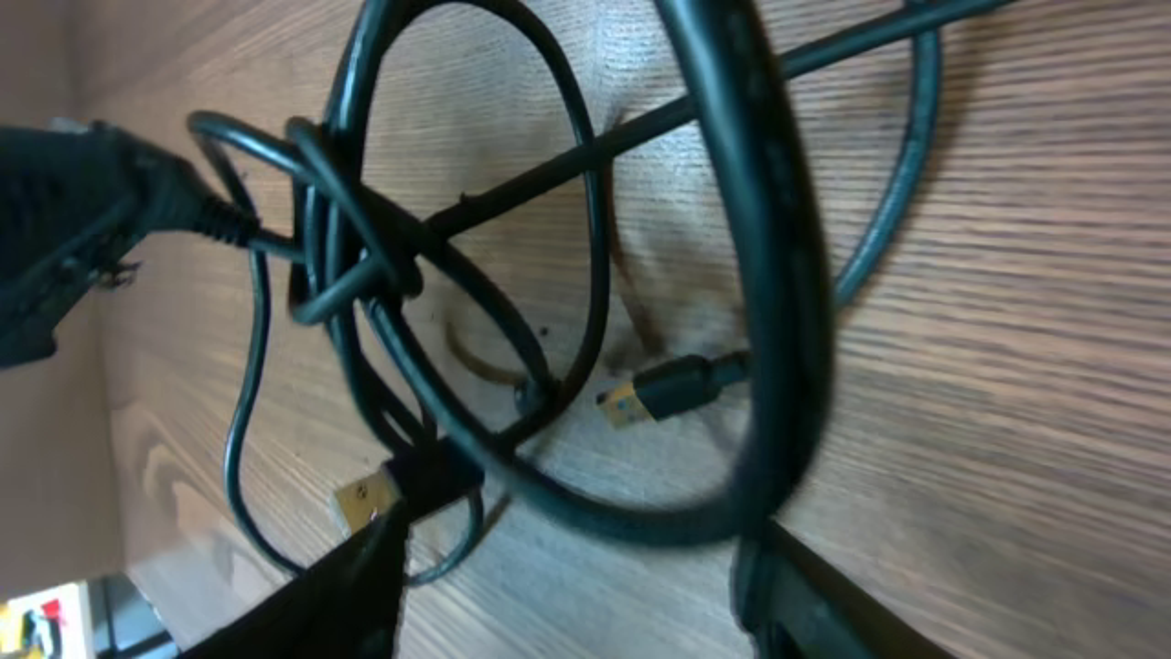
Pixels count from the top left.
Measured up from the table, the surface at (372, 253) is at 3 inches.
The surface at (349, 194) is 4 inches above the table.
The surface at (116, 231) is 4 inches above the table.
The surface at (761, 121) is 4 inches above the table.
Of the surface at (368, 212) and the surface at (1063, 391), the surface at (368, 212) is higher.
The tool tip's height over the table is 3 inches.
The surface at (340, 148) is 3 inches above the table.
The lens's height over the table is 6 inches.
